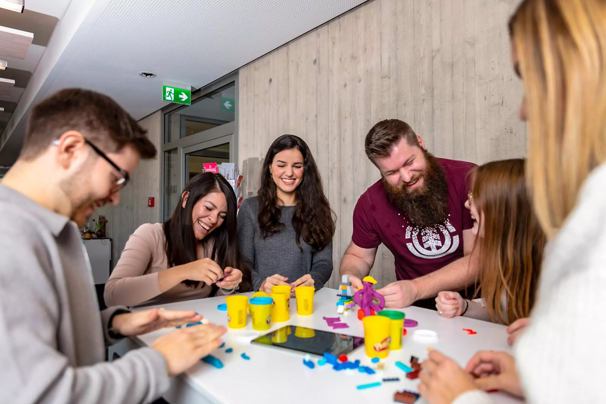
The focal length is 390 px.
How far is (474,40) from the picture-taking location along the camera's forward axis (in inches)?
96.3

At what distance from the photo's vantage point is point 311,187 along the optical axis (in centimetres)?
232

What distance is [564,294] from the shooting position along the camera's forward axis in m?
0.44

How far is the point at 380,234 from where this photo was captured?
6.84 ft

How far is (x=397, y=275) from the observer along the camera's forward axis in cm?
216

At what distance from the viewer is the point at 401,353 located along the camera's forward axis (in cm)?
104

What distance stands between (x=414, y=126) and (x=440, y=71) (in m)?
0.39

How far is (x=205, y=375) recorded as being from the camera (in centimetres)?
90

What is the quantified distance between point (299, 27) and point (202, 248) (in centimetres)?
238

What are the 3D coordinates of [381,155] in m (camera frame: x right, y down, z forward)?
(0.38, -0.22, 1.87)

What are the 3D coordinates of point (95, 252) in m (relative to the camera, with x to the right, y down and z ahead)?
(-3.71, 0.90, 7.04)

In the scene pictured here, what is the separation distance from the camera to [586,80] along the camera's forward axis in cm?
51

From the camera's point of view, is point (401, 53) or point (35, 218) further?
point (401, 53)

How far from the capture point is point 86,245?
22.6 feet

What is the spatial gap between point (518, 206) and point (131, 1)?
312 cm

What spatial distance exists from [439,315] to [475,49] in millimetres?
1799

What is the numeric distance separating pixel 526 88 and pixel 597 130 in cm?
13

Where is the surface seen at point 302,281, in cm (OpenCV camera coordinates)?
(0, 35, 172)

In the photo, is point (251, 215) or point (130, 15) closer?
point (251, 215)

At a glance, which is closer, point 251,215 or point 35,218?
point 35,218

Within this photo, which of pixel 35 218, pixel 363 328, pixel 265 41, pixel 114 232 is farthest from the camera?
pixel 114 232

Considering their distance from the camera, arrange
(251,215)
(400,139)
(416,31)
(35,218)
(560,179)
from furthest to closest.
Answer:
(416,31) → (251,215) → (400,139) → (35,218) → (560,179)

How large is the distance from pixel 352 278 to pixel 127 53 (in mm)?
3622
